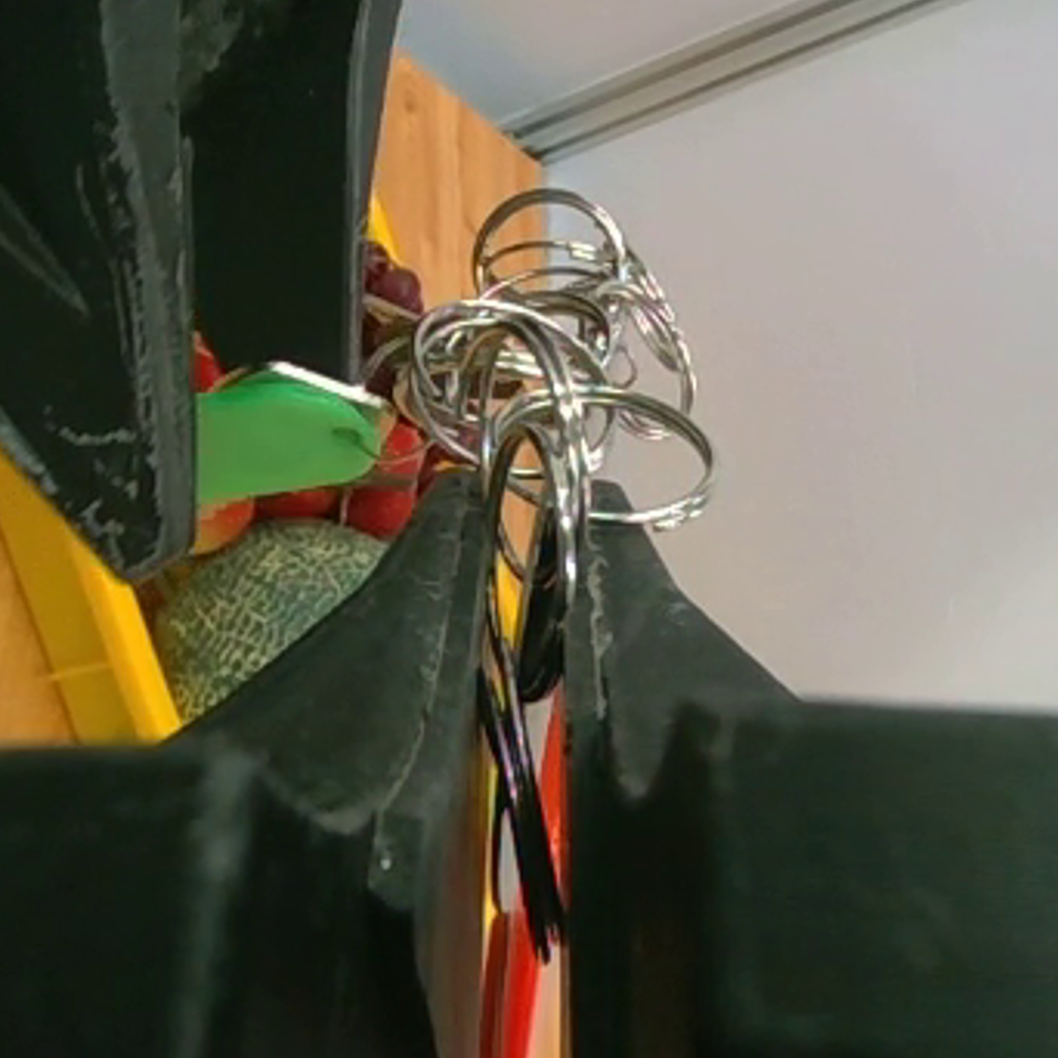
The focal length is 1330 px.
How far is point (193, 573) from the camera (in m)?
0.512
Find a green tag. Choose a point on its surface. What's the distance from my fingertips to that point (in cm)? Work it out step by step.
Where the fingertips would meet: pixel (468, 521), depth ~ 14.9 cm
Green tag: pixel (292, 428), depth ~ 19.4 cm
Ahead = object depth - fingertip depth = 19.4 - 14.9 = 4.5 cm
Right of the fingertips ~ -2.7 cm
Down from the fingertips ~ -0.8 cm
Straight-line distance = sqrt(ahead**2 + right**2 + down**2) = sqrt(4.5**2 + (-2.7)**2 + (-0.8)**2) = 5.3 cm
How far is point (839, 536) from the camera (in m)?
0.778
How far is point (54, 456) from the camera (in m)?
0.170
